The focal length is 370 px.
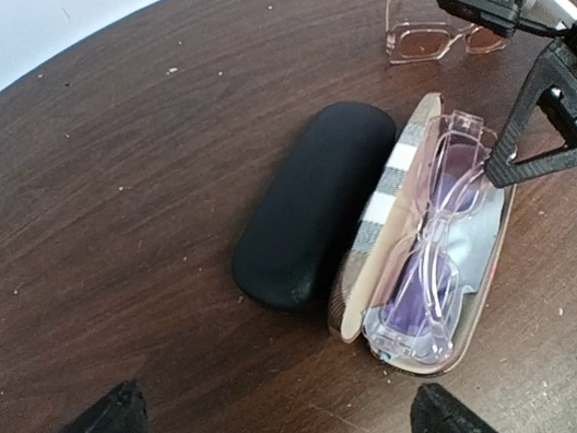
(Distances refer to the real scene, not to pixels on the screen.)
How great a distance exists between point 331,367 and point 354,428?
0.040 meters

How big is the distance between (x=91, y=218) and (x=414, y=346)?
0.255 meters

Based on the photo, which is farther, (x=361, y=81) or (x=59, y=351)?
(x=361, y=81)

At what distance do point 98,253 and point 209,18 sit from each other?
0.971ft

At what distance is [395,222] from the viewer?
0.175 metres

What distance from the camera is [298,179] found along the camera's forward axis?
0.749 ft

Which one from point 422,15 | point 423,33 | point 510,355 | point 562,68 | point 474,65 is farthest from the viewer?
point 422,15

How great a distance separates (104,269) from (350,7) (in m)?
0.366

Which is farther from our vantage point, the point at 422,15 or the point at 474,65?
the point at 422,15

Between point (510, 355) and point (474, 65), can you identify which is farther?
point (474, 65)

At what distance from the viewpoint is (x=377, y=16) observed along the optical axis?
0.354 metres

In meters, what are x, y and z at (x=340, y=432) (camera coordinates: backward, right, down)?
(-0.188, 0.031, 0.125)

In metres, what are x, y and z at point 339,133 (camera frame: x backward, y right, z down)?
(-0.243, 0.034, -0.056)

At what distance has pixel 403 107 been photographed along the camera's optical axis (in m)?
0.290

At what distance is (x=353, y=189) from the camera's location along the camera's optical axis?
22.2cm

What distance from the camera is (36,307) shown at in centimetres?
23.9

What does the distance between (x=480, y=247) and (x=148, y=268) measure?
0.218 meters

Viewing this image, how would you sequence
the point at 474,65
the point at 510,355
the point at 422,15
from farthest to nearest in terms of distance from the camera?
the point at 422,15
the point at 474,65
the point at 510,355

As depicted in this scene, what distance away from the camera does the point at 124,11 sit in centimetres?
43.3

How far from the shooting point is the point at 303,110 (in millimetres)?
298

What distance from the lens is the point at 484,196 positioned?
0.201m

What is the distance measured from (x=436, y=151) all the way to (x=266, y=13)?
27.9 cm

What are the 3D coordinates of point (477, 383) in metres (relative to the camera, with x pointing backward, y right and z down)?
(-0.191, 0.116, 0.102)
